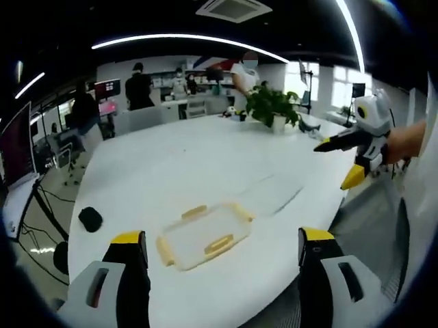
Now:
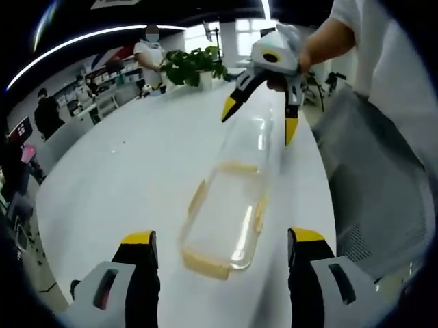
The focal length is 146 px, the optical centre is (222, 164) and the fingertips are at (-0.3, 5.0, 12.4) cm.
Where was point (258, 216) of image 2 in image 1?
[213, 247]
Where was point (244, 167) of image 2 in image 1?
[242, 213]
